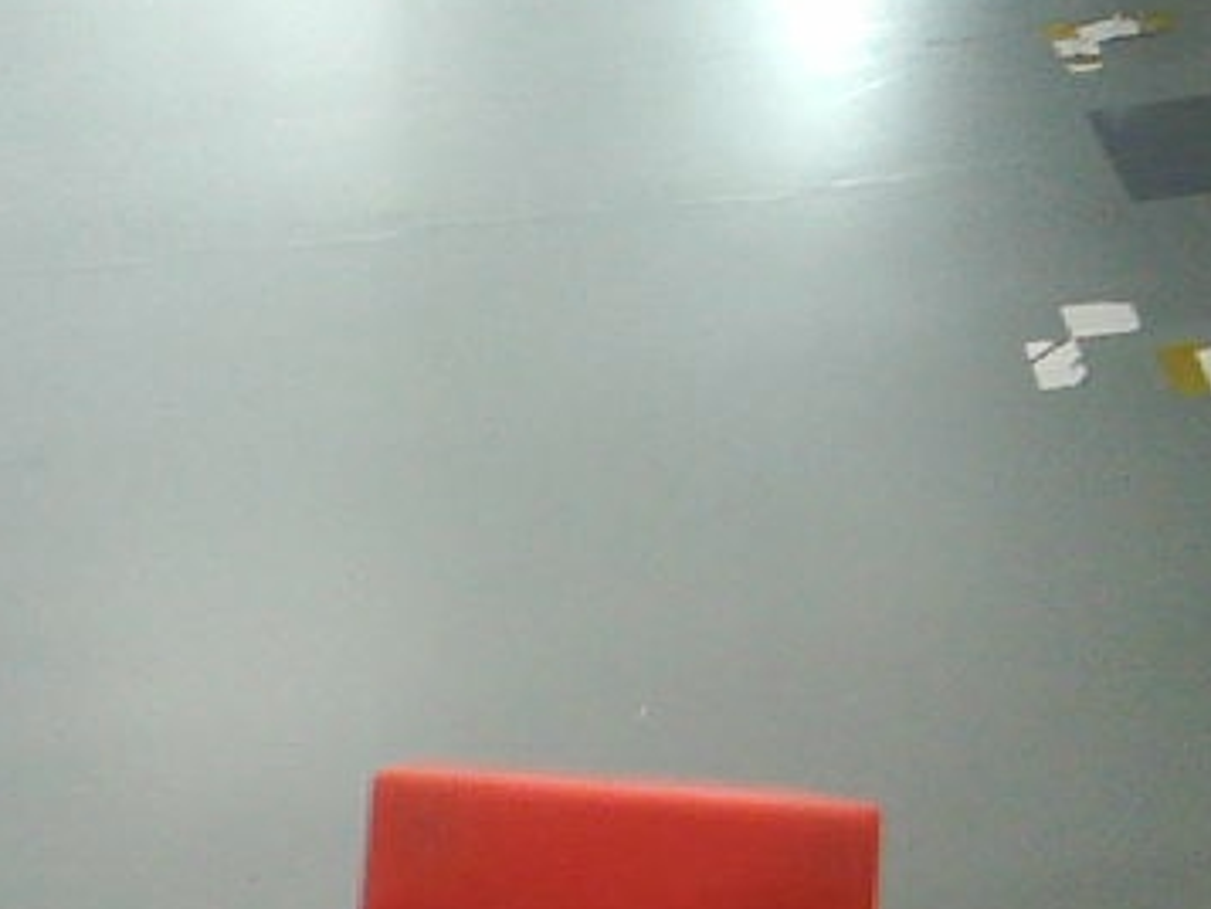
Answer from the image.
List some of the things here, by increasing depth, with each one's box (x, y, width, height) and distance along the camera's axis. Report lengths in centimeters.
- white paper piece: [1028, 339, 61, 51]; 158.8 cm
- white paper piece: [1062, 302, 81, 37]; 162.5 cm

